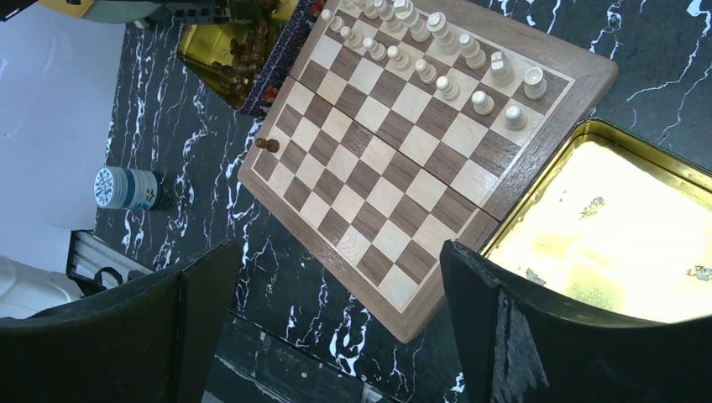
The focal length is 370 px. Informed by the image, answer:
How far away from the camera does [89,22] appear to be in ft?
2.182

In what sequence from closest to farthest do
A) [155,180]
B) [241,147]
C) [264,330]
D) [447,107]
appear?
[447,107]
[264,330]
[241,147]
[155,180]

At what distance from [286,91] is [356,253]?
0.674 ft

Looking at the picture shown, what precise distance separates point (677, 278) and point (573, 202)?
0.274 feet

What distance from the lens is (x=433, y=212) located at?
0.327 m

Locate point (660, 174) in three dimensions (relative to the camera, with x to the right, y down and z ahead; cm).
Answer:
(22.2, -2.3, 26.3)

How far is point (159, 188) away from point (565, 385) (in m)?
0.634

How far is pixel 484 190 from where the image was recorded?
30.5cm

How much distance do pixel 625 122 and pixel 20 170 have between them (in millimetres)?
876

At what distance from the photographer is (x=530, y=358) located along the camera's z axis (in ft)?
0.244

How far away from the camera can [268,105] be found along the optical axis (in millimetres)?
440

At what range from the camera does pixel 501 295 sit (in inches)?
3.49

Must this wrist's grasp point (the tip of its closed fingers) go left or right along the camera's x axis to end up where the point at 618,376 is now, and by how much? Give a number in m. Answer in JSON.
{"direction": "right", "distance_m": 0.047}

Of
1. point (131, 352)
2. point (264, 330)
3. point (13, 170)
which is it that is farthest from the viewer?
point (13, 170)

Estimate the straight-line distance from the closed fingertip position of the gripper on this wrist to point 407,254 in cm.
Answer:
19.8

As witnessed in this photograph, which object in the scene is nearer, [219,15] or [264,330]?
[219,15]

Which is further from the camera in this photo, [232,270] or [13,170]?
[13,170]

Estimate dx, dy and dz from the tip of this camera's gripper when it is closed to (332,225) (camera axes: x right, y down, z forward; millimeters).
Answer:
(-17, 3, 233)

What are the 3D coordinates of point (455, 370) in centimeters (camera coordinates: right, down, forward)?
(9.1, 15.3, 33.6)

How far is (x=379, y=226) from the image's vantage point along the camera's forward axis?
35.4 cm

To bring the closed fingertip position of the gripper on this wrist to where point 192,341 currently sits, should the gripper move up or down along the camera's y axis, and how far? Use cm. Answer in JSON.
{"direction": "down", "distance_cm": 2.2}

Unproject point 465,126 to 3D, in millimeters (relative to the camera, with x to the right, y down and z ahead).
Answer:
(94, -68, 316)

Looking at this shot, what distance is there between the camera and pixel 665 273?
0.259m

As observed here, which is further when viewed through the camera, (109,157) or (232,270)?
(109,157)

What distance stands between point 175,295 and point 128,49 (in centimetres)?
74.0

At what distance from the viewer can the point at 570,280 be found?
11.36 inches
